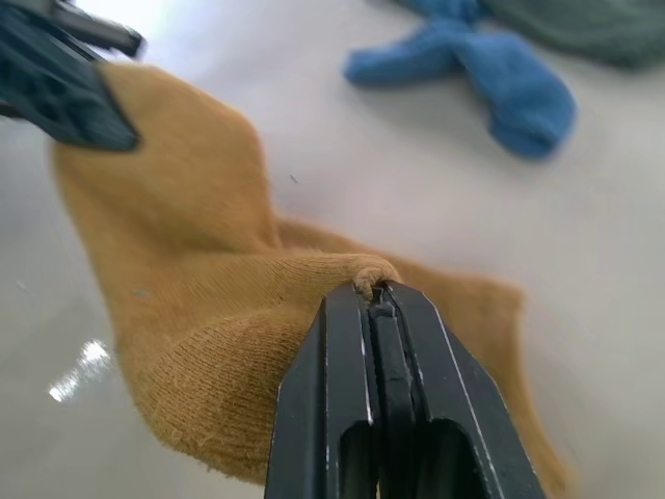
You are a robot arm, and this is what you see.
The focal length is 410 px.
Let me know the depth of pixel (192, 47). (Unit: inches) No need to be exact. Format: JSON
=> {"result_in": 13}
Give the depth of pixel (425, 120) relative to the camera. (Unit: inches) No need to be exact. Format: JSON
=> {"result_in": 9}
Distance of pixel (486, 108) from the lens? (Unit: inches) No need to be exact. Format: JSON
=> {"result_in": 9}
